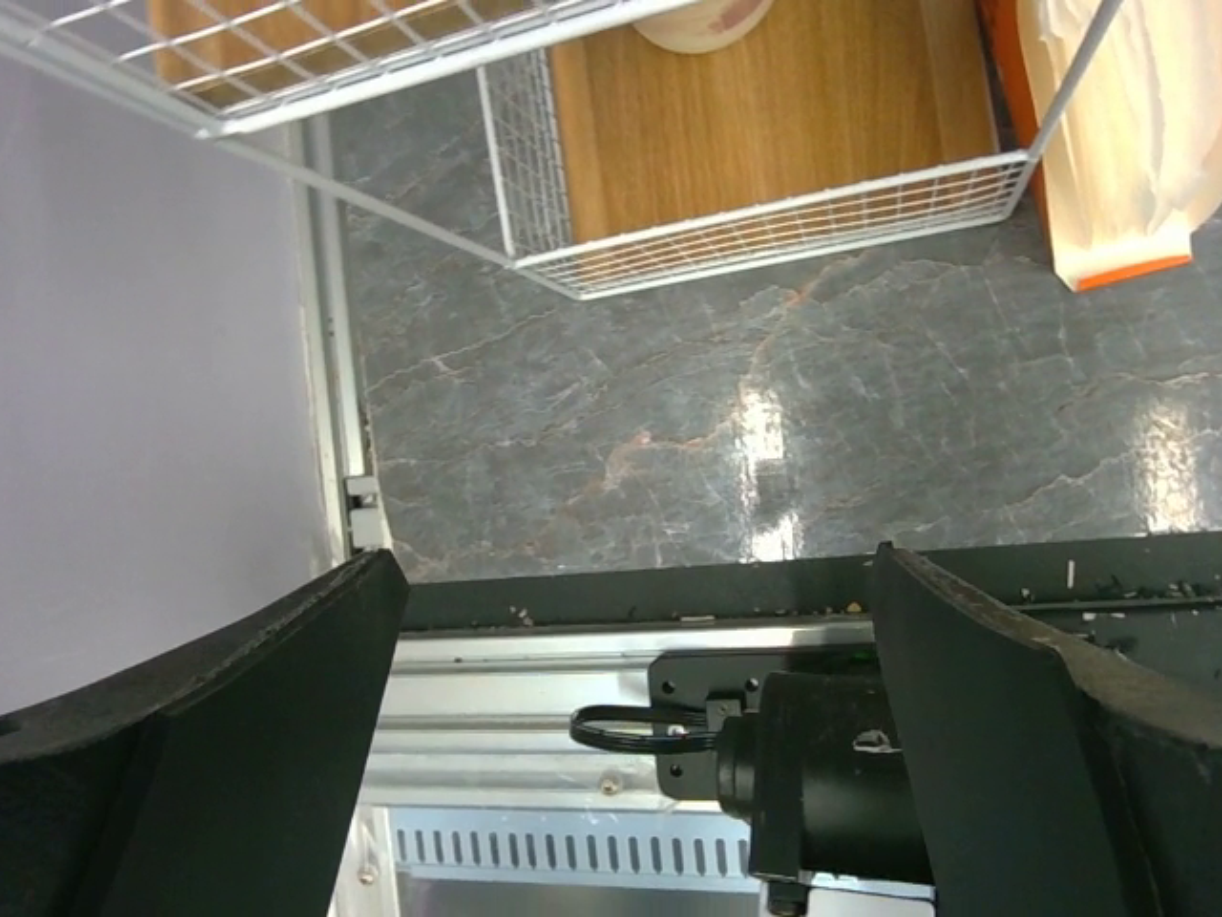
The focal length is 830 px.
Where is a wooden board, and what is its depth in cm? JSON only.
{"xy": [841, 100], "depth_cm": 36.3}
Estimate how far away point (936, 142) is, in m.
0.353
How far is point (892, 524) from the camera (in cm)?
37.5
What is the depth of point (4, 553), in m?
0.321
